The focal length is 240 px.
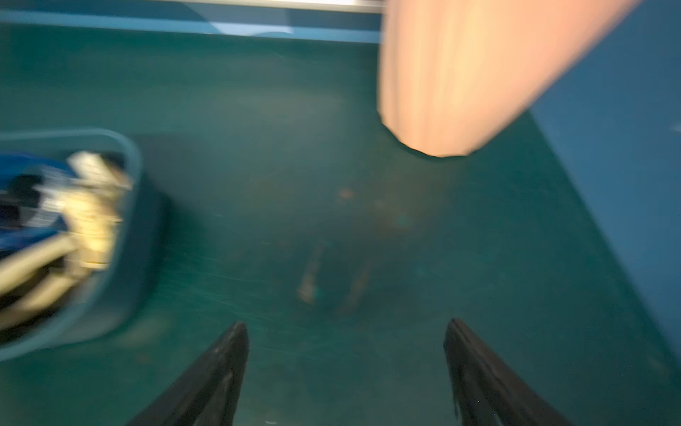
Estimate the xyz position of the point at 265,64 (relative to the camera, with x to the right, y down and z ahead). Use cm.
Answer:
(-11.7, -21.1, 38.1)

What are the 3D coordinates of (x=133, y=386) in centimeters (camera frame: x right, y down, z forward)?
(-15.8, 13.0, 18.4)

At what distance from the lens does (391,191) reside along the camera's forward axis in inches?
11.40

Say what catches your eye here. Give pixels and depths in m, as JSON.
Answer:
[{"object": "ribbed peach flower pot", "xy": [461, 73], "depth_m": 0.194}, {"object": "box", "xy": [136, 221], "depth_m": 0.190}]

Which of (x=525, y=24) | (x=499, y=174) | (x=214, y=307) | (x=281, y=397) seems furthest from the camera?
(x=499, y=174)

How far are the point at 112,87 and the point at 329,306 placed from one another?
0.403 m

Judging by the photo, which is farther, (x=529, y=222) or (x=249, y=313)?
(x=529, y=222)

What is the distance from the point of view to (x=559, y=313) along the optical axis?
0.238m

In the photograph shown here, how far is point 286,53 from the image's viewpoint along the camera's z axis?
39.7 centimetres

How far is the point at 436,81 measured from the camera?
210 millimetres

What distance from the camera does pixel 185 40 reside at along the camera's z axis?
0.392 m

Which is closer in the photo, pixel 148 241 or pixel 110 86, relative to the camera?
pixel 148 241

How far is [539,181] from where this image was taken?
316 millimetres

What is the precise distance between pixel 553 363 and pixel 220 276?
0.316 m

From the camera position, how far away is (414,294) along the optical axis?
0.235 metres

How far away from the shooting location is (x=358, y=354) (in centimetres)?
20.7

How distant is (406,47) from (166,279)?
29.5 cm

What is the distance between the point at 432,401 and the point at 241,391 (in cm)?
15.4
